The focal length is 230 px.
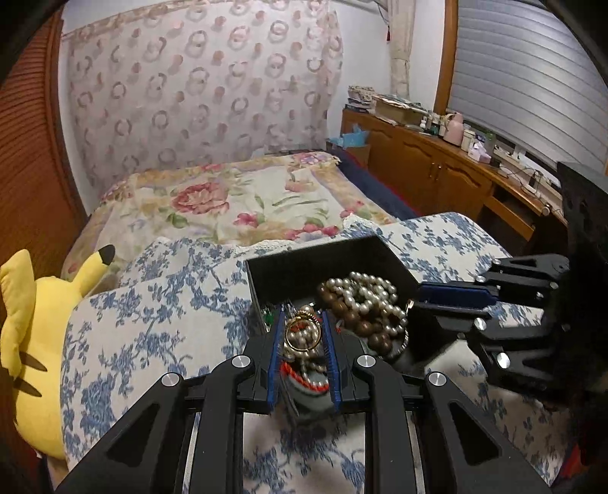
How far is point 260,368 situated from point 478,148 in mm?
1578

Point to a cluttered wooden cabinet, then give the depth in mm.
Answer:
(436, 163), 1212 mm

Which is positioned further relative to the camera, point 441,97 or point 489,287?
point 441,97

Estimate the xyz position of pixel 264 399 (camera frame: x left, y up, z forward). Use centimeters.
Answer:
(1.3, -4.6, 6.6)

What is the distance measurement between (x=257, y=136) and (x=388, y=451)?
2.07m

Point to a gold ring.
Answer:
(303, 334)

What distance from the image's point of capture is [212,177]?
1.05 m

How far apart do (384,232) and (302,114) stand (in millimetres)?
1875

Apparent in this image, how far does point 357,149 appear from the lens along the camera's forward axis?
5.420ft

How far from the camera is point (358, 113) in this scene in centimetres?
171.9

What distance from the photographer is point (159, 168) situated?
1.55 metres

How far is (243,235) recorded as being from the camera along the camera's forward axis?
2.355ft

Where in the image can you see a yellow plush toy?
(34, 334)

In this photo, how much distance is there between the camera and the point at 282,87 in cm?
152.8

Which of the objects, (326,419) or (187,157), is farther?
(187,157)

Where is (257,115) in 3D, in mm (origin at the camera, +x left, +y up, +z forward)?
(375, 1172, 1632)

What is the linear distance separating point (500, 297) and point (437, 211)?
1.43 metres

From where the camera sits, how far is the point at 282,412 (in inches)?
5.83

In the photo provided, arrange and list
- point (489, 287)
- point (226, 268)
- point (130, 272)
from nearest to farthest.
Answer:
point (489, 287)
point (226, 268)
point (130, 272)

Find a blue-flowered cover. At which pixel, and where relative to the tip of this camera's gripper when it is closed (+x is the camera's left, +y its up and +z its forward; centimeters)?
(151, 323), offset (15.0, -3.0, 5.9)

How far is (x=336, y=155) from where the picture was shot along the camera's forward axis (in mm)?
1331

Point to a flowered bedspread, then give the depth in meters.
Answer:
(236, 201), 0.897 meters

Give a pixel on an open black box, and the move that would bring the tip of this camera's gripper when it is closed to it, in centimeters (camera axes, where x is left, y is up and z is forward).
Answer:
(315, 266), offset (-1.1, 2.8, 7.9)
